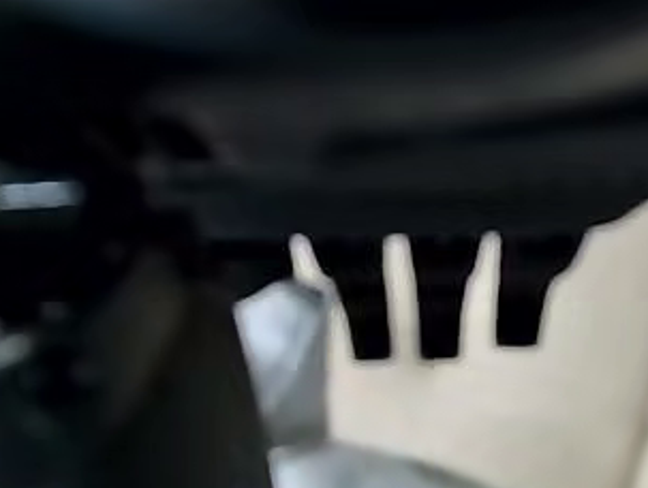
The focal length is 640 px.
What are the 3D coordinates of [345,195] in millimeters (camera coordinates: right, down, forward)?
(2, -5, 70)

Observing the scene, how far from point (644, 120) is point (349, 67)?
2.7 centimetres

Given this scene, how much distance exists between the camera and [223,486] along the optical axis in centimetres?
7.0

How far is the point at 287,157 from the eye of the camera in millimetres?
63

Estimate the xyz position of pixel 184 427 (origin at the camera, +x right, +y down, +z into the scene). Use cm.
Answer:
(-1.4, 1.8, 6.6)

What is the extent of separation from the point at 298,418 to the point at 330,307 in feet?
0.092

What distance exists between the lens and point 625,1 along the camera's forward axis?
0.050 metres

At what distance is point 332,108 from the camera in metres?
0.058

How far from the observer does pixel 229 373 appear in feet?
0.237

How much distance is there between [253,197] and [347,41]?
22 mm

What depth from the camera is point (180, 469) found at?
0.065 metres

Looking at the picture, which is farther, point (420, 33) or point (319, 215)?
point (319, 215)

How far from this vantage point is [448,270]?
0.125 metres

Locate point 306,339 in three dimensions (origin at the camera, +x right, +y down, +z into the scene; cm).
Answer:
(-0.3, 1.9, 13.1)

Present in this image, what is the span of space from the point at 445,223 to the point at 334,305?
0.228 feet

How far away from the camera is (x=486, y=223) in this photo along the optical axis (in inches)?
3.06

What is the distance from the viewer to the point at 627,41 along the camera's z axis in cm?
5.1

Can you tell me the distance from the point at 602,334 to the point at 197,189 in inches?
14.73

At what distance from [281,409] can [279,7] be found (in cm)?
8.9

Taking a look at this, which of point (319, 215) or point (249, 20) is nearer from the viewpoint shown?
point (249, 20)
